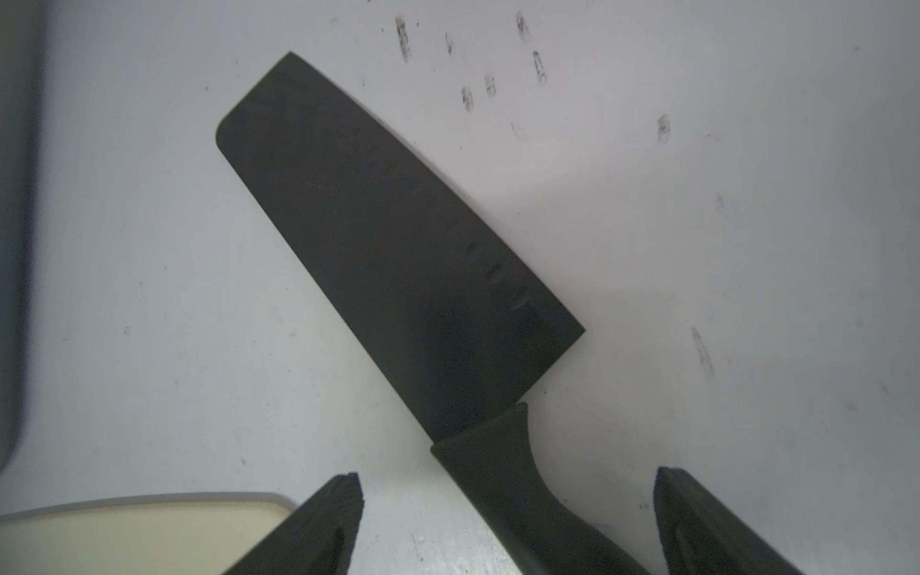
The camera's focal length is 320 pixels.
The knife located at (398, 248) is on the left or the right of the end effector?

left

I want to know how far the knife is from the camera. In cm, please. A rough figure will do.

13

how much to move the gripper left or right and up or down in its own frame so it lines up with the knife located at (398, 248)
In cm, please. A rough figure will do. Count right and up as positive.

(-3, 4)

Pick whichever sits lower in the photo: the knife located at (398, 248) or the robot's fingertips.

the robot's fingertips

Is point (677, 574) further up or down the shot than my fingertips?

down

